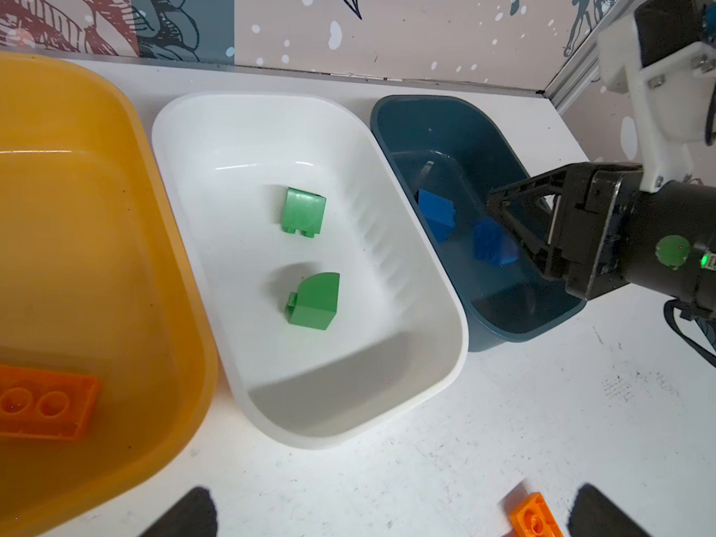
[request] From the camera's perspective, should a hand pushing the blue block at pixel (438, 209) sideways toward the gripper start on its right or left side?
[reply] right
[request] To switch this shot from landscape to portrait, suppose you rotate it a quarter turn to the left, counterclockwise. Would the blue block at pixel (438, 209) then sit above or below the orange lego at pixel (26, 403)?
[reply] above
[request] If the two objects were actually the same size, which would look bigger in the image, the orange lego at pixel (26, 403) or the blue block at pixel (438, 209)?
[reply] the orange lego
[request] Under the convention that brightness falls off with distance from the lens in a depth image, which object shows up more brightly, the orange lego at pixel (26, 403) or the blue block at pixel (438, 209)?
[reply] the orange lego
